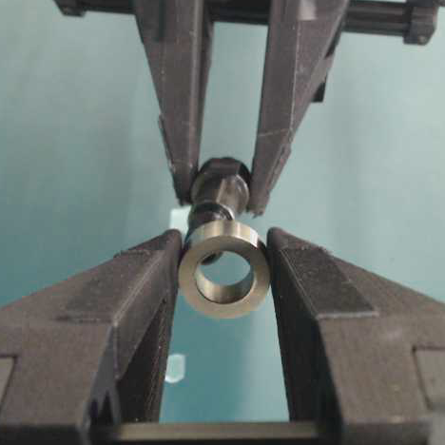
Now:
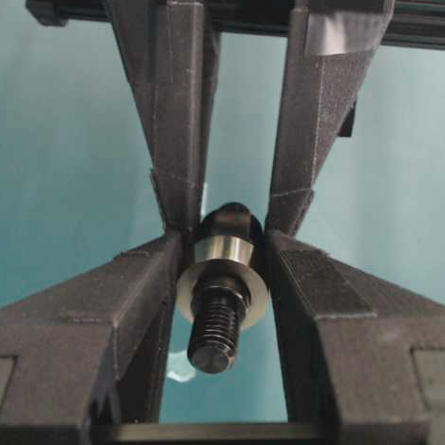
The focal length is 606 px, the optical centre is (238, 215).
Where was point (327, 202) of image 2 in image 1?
[309, 222]
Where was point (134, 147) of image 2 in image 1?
[130, 173]
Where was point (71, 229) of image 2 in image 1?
[70, 243]
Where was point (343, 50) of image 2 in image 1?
[314, 16]
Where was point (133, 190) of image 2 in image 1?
[129, 210]
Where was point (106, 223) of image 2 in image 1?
[103, 238]
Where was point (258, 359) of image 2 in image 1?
[246, 362]
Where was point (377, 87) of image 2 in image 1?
[352, 125]
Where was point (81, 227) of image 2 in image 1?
[79, 241]
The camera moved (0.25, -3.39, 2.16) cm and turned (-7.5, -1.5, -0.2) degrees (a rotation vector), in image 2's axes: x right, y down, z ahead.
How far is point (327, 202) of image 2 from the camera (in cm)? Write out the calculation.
Same point in image 1: (309, 222)
Lens distortion: small
Corrected for the turn = (309, 222) rotated by (7.5, 1.5, 0.2) degrees = (326, 142)
Disparity in y = 142 - 202 = -60 px
Pixels from centre = 142 - 215 = -73 px
Depth = (focal length * move down - pixels from centre * move ahead) / disparity = (606 * (-3.39) - (-73) * 2.16) / (-60) = (-2054.34 - (-157.68)) / (-60) = -1896.66 / (-60) = 31.6 cm
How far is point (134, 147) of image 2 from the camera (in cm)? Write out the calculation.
Same point in image 1: (130, 173)
Lens distortion: small
Corrected for the turn = (130, 173) rotated by (7.5, 1.5, 0.2) degrees = (145, 92)
Disparity in y = 92 - 147 = -55 px
Pixels from centre = 92 - 215 = -123 px
Depth = (focal length * move down - pixels from centre * move ahead) / disparity = (606 * (-3.39) - (-123) * 2.16) / (-55) = (-2054.34 - (-265.68)) / (-55) = -1788.66 / (-55) = 32.5 cm
